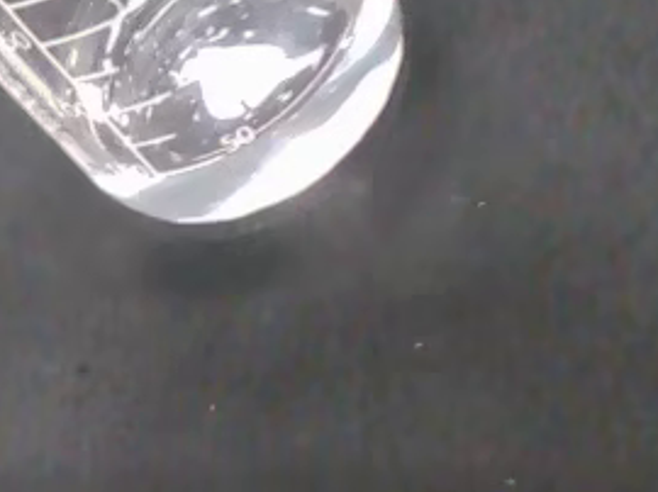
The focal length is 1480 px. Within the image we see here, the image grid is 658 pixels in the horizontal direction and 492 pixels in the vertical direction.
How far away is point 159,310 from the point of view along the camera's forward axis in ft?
0.822

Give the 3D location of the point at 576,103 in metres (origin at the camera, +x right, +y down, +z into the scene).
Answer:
(0.039, -0.023, 0.239)

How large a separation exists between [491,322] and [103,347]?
0.225 feet

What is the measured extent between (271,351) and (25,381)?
0.155 ft

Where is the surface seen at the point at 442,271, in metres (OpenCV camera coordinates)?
(0.017, 0.004, 0.232)

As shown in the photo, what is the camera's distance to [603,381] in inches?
8.31

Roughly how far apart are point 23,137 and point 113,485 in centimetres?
8.4

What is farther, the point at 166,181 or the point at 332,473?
the point at 166,181

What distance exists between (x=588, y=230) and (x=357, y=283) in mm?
37

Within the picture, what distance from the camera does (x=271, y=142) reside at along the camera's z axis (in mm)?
245

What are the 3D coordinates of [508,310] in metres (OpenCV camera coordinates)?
(0.027, 0.010, 0.224)

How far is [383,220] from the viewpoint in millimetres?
242

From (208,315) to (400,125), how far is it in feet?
0.149

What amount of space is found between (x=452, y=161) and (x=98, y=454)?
74 millimetres

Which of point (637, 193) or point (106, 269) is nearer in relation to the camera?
point (637, 193)

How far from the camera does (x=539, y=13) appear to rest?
252mm

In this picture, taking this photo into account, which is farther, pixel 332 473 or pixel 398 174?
pixel 398 174

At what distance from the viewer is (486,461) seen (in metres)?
0.212

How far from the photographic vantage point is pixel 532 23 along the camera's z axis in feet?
0.825

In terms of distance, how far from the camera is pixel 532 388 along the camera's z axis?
215 mm

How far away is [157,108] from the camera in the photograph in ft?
0.769
